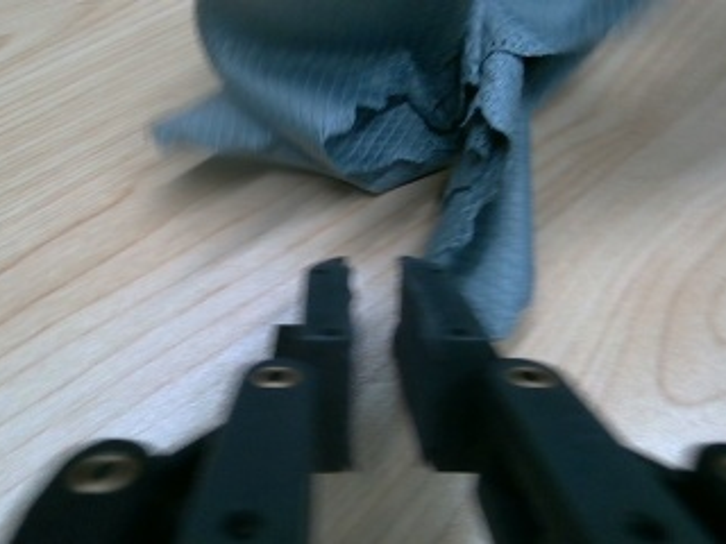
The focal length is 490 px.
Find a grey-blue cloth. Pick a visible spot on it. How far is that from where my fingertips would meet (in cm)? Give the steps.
Where the fingertips would meet: at (369, 300), depth ≈ 11.2 cm
Grey-blue cloth: at (382, 91), depth ≈ 12.3 cm
Forward = object depth - fingertip depth = 12.3 - 11.2 = 1.1 cm
Right of the fingertips ≈ 0.4 cm
Down from the fingertips ≈ -5.2 cm
Total distance = sqrt(forward^2 + right^2 + down^2) = sqrt(1.1^2 + 0.4^2 + (-5.2)^2) = 5.3 cm
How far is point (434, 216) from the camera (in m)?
0.12
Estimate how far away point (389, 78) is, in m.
0.12
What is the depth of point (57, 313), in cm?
11.5
